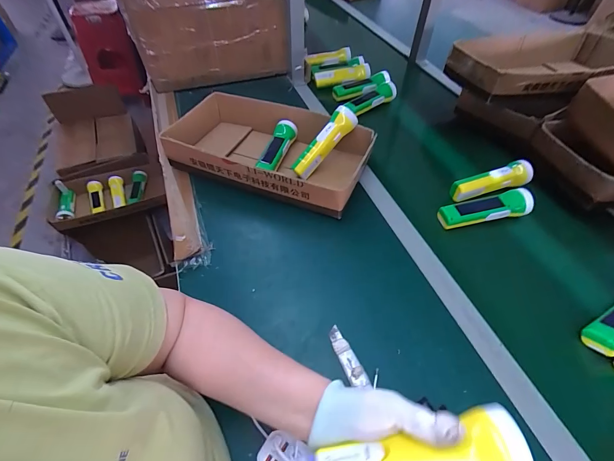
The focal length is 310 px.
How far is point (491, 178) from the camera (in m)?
0.622
